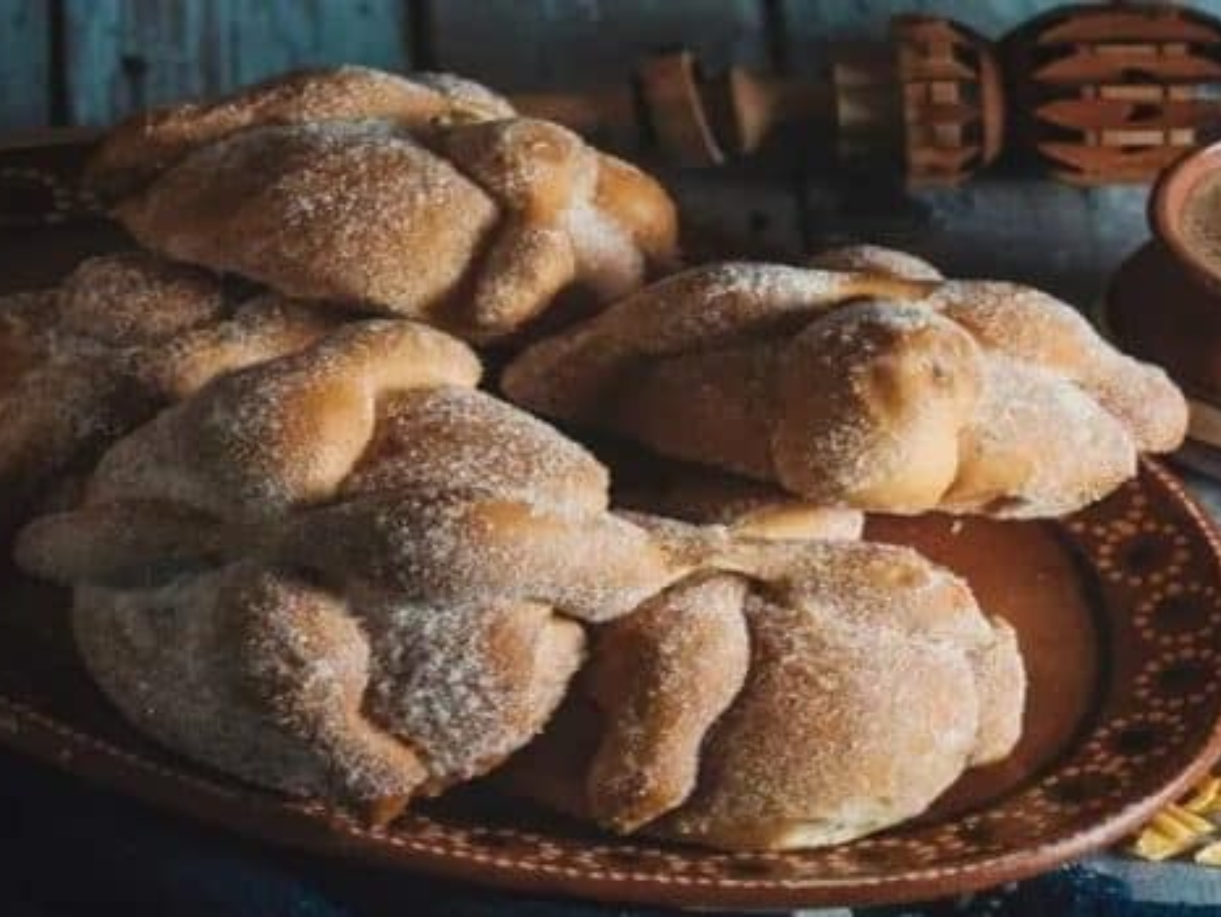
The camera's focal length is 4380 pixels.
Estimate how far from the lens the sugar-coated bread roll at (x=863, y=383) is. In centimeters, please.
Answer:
around 73.6 cm
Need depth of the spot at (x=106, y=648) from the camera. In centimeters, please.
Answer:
around 73.2 cm
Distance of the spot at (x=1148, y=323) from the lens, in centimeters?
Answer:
around 89.7 cm
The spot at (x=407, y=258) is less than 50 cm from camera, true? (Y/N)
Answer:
N
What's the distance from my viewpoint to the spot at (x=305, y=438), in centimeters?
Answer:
around 71.9 cm
